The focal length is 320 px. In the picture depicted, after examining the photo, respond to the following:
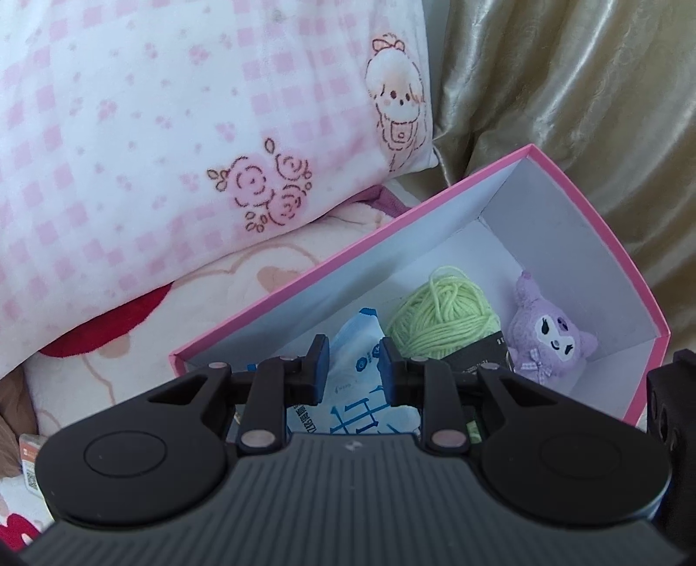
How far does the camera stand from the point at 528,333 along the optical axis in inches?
9.22

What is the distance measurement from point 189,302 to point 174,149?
4.87 inches

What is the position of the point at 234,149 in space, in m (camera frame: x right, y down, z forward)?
(-0.087, -0.089, 0.222)

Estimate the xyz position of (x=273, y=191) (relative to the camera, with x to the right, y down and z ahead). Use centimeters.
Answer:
(-6.1, -6.1, 24.9)

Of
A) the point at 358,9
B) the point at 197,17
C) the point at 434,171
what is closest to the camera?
the point at 197,17

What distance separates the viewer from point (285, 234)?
0.28m

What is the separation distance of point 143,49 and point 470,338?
290mm

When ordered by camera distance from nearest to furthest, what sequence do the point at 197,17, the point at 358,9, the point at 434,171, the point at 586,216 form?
the point at 197,17
the point at 586,216
the point at 358,9
the point at 434,171

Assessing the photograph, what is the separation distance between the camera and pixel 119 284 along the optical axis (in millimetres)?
203

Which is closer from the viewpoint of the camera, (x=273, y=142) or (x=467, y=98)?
(x=273, y=142)

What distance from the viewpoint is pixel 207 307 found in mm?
247

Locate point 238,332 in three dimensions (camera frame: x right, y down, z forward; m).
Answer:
(-0.057, 0.032, 0.154)

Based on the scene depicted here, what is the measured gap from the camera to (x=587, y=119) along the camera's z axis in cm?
37.5

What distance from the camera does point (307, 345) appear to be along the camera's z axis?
24.3 centimetres

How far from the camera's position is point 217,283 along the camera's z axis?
0.26 m

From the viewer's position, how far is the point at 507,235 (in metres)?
0.29

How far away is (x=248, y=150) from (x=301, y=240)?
0.305 ft

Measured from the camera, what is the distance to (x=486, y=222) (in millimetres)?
310

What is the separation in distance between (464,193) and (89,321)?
326 millimetres

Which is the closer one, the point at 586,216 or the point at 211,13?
the point at 211,13

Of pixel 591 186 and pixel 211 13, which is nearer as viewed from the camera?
pixel 211 13

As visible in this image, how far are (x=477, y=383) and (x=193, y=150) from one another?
0.742 ft

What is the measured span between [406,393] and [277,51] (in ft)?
0.81
